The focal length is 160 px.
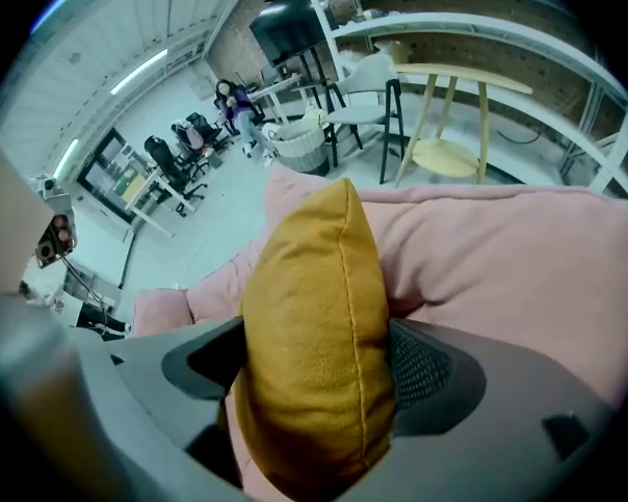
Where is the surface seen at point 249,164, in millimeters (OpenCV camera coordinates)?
(-942, -1247, 1996)

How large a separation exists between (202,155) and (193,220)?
6.709ft

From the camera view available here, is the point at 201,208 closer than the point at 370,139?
No

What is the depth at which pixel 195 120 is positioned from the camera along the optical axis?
261.0cm

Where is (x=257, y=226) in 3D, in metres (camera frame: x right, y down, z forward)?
(-0.466, -0.204, 1.236)

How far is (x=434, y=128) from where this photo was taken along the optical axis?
94.3 cm

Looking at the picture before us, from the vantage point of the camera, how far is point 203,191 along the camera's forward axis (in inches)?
85.97

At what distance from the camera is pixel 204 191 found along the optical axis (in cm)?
215.5

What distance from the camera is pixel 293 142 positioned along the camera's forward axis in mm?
920

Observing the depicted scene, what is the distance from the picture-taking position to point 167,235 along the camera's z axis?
6.144 ft

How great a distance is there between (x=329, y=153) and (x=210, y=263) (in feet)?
4.80

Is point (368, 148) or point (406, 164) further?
point (368, 148)

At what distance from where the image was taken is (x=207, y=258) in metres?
1.26

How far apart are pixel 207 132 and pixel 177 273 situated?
12.532 ft

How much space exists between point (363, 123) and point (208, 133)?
170.56 inches

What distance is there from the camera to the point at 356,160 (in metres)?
1.23

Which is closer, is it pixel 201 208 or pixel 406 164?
pixel 406 164
